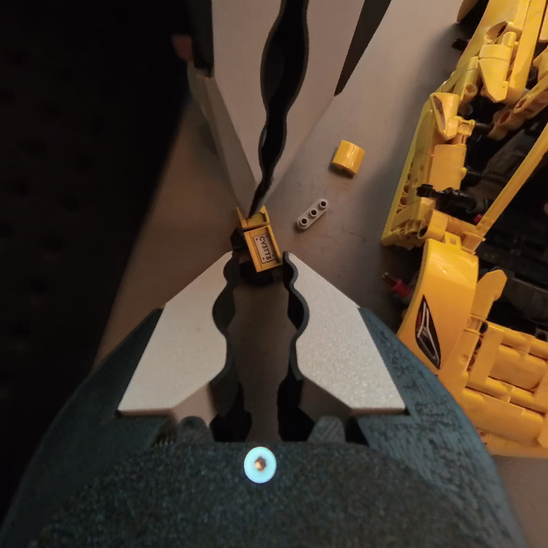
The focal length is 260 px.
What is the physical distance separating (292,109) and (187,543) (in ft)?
0.443

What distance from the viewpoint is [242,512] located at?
0.042 meters

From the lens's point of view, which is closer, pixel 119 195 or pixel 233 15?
pixel 233 15

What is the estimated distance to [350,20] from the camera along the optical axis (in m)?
0.105

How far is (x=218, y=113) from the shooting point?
103 millimetres

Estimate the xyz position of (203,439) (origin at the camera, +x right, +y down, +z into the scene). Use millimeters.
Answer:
(-15, 36, 55)

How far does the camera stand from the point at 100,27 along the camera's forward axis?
140 millimetres

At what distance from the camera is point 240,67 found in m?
0.096

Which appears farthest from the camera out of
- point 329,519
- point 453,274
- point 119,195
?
point 119,195

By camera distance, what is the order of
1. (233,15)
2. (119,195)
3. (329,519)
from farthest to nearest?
(119,195)
(233,15)
(329,519)

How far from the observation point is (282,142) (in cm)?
12.0

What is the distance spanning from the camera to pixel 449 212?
13.0 centimetres

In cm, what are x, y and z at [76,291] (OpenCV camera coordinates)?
(-9.7, 0.9, 12.5)

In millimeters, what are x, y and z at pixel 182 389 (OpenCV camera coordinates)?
(-24, 30, 65)

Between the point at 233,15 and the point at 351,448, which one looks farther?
the point at 233,15

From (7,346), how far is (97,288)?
4.4 centimetres

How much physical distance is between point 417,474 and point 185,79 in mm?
204

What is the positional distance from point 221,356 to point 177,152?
134 mm

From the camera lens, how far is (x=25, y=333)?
11.7cm

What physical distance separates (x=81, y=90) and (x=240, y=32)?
100mm

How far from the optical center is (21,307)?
0.118 metres

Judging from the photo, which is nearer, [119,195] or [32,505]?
[32,505]

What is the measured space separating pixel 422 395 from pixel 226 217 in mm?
128
